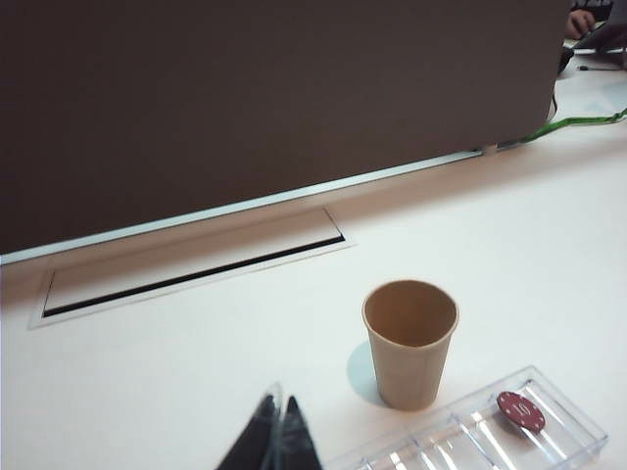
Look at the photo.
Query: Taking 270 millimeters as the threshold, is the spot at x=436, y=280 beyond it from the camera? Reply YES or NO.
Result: YES
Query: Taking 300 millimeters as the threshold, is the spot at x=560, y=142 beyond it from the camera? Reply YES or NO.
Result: YES
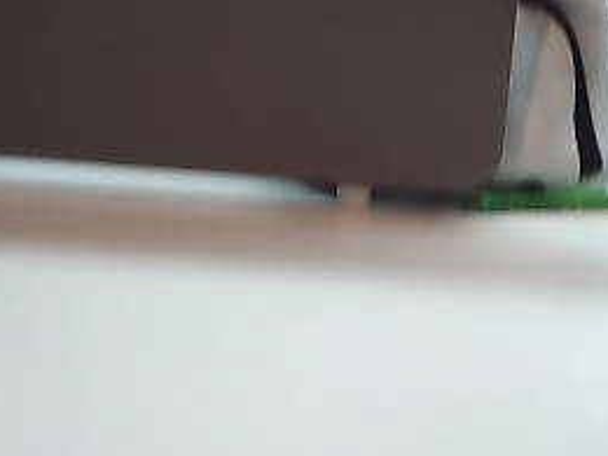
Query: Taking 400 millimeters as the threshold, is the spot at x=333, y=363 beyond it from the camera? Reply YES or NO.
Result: YES
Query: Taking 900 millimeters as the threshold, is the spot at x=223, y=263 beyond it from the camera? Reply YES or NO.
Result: NO
